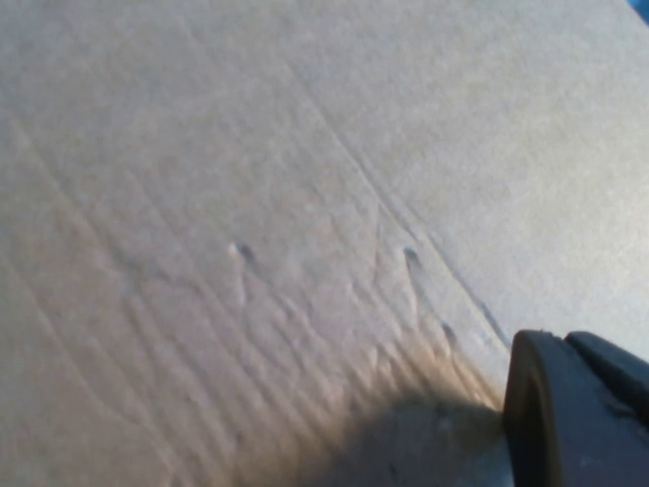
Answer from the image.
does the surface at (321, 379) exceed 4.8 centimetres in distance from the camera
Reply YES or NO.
YES
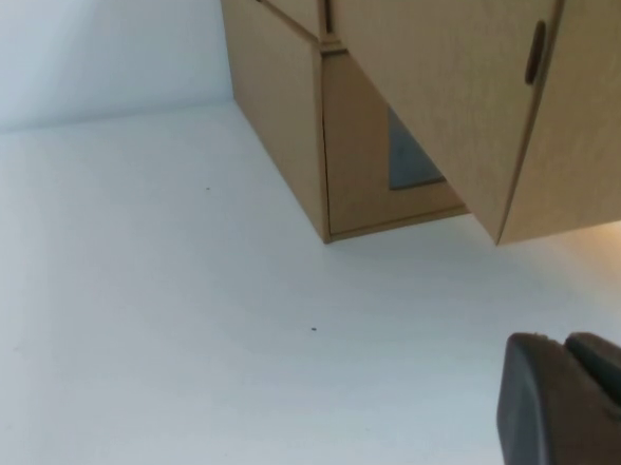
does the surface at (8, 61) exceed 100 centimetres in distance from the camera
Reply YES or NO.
NO
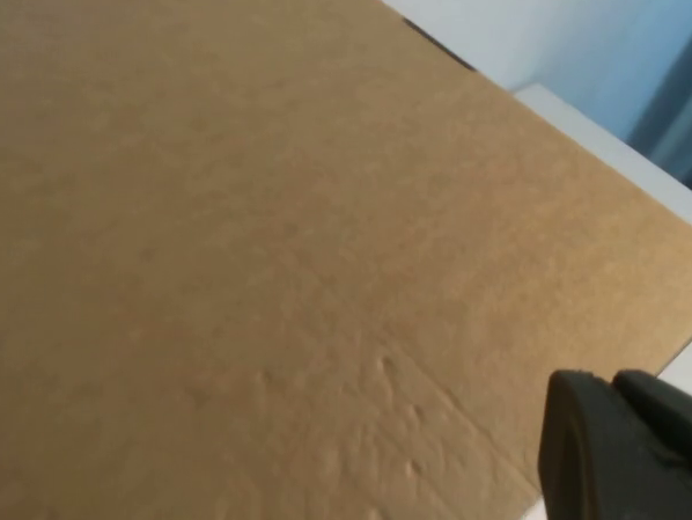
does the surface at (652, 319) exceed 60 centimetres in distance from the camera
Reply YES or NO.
NO
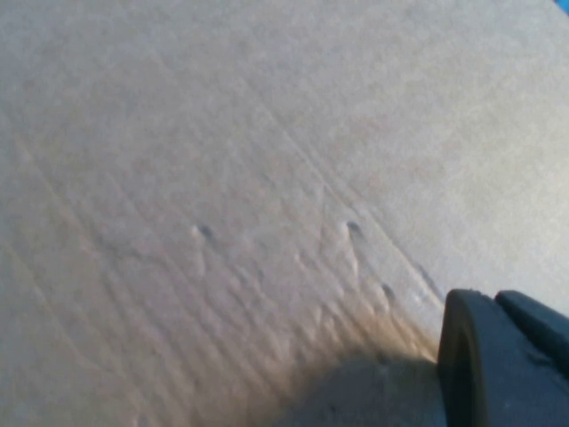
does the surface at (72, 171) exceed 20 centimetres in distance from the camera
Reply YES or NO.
NO
